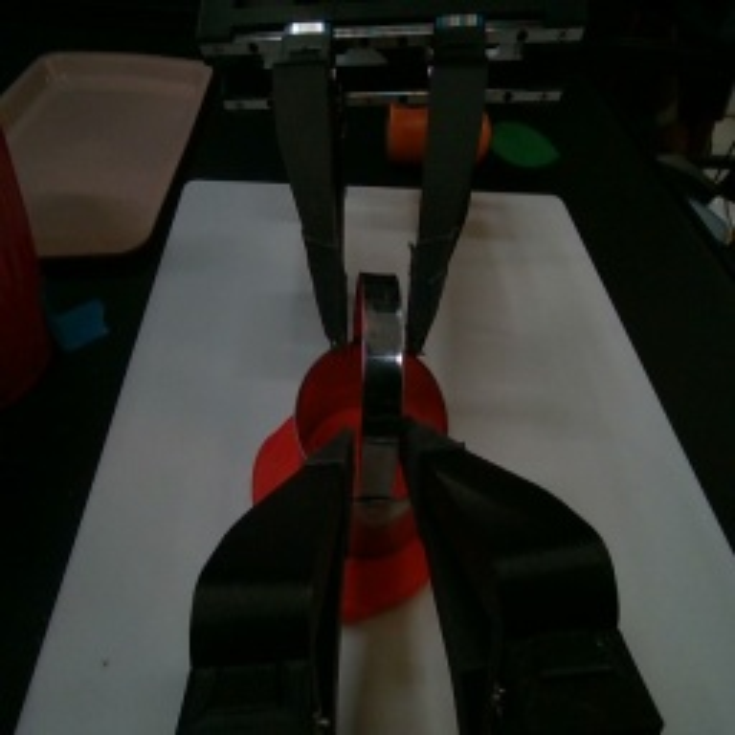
<question>Who's closer to the camera, the cutter @ (374,345) or the spot at pixel (300,532)?</question>
<answer>the spot at pixel (300,532)</answer>
<question>the spot at pixel (641,440) or the spot at pixel (30,664) nearer to camera</question>
<answer>the spot at pixel (30,664)</answer>
<question>Camera-to-spot at pixel (119,455) range?</question>
<answer>0.193 metres</answer>
<question>Compared with the spot at pixel (107,610), is the spot at pixel (443,584) farther from the camera? Yes or no?</question>
<answer>no</answer>
<question>How far does the camera sit from the spot at pixel (248,285)?</question>
<answer>0.254 metres</answer>
<question>Taking depth into account, what's the distance between the cutter @ (374,345) and the spot at pixel (248,285)?</question>
<answer>0.156 metres</answer>
